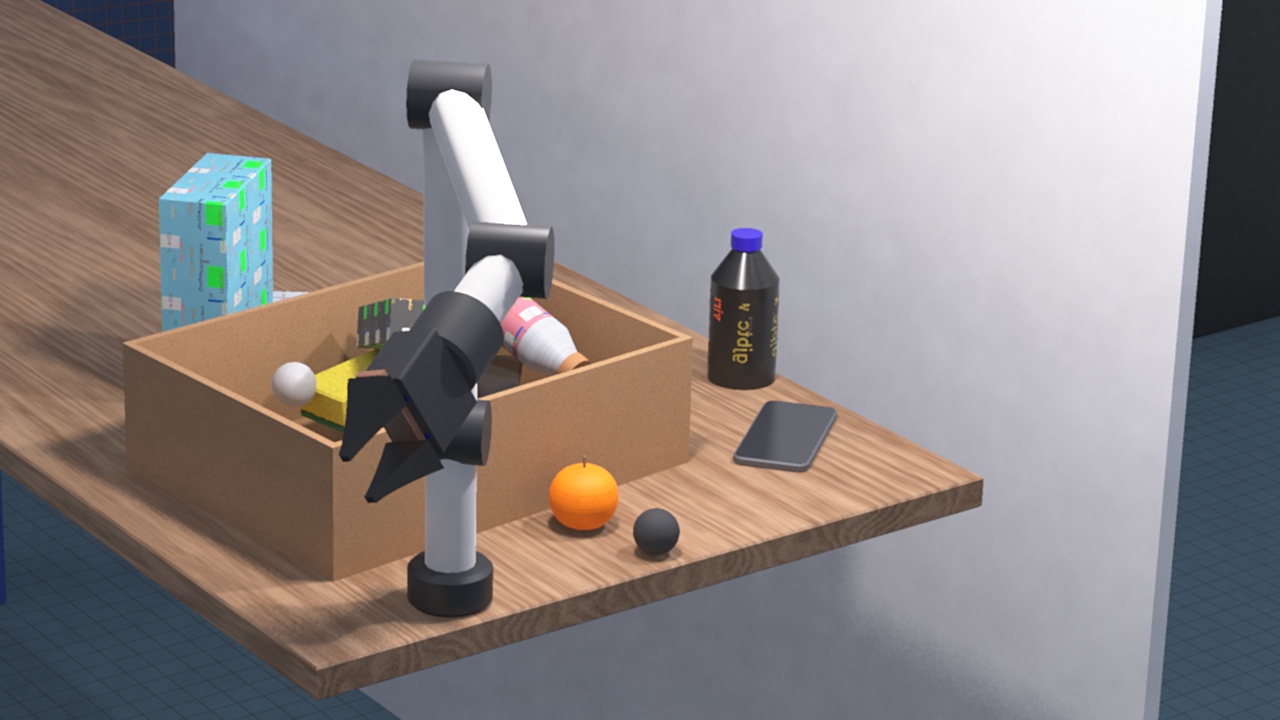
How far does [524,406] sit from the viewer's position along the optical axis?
3000 mm

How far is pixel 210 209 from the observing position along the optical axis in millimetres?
3169

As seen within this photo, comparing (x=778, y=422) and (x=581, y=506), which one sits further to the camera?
(x=778, y=422)

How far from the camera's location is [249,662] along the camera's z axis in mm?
4704

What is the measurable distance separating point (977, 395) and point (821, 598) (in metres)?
0.382

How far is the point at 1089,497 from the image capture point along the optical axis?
132.74 inches

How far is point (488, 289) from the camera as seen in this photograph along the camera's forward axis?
251.8 centimetres

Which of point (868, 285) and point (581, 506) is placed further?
point (868, 285)

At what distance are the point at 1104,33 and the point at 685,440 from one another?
54.0 cm

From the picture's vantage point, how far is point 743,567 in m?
3.005

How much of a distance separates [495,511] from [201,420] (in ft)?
0.861

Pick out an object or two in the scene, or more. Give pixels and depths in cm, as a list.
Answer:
- bottle (743, 316): 329.7 cm
- ball (294, 384): 309.2 cm

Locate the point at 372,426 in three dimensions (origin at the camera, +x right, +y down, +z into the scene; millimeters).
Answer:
(-183, 46, 2413)

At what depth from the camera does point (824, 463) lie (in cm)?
316.6

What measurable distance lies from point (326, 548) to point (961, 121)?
85.7cm

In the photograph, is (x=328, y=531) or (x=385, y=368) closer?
(x=385, y=368)

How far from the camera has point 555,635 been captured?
4.213 meters

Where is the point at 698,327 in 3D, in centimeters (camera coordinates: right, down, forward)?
(6.4, -3.5, 384.4)
